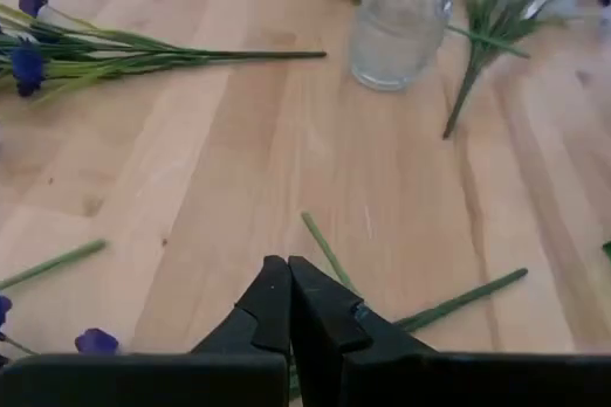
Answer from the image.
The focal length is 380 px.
(1) To centre the bloom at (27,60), which direction would be counterproductive to pan, right or left?
Solution: Right
(2) If a gradient fades the image to black at its top edge, which of the purple flower at (97,343) or the bloom would be dimmed more?
Solution: The bloom
(3) Could the gripper sweep through the whole left half of the photo and hit the purple flower at (97,343)?
Solution: Yes
